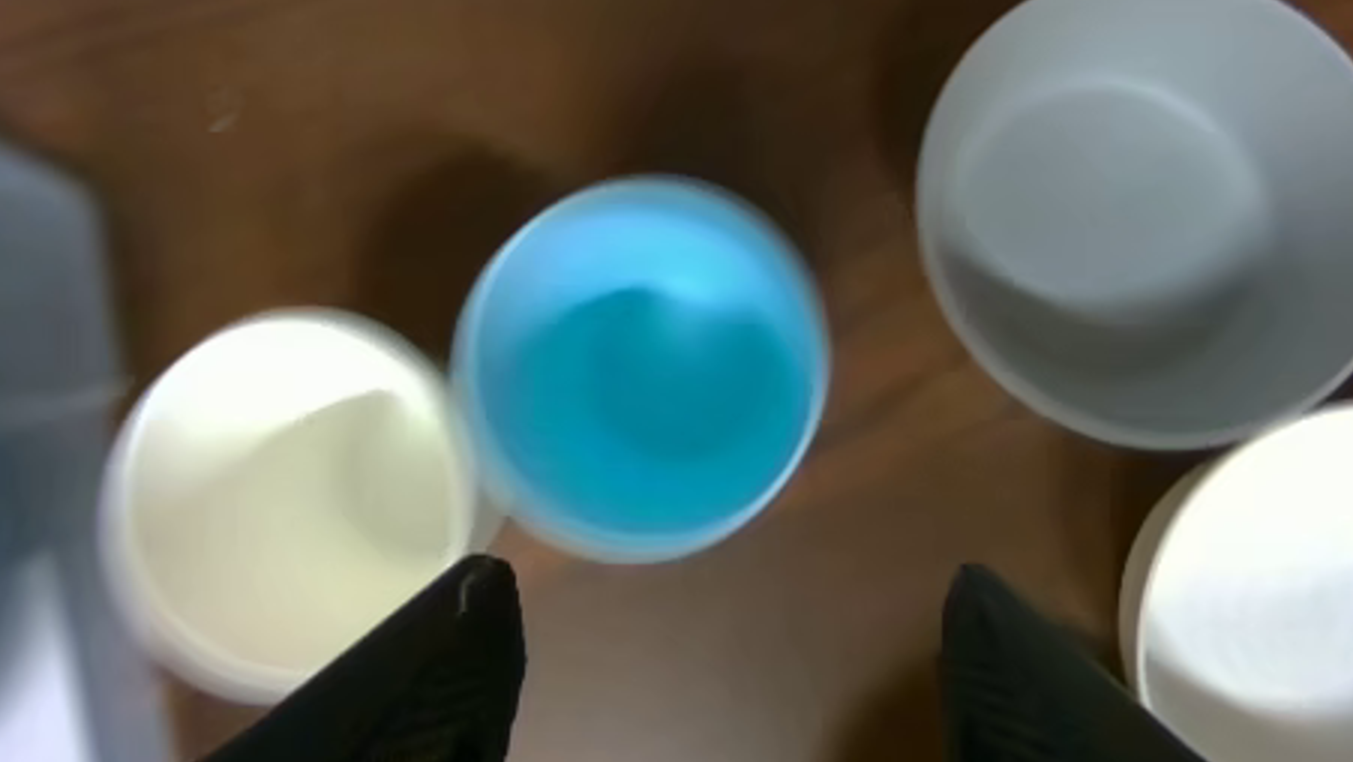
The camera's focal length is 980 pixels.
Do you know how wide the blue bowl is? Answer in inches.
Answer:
3.0 inches.
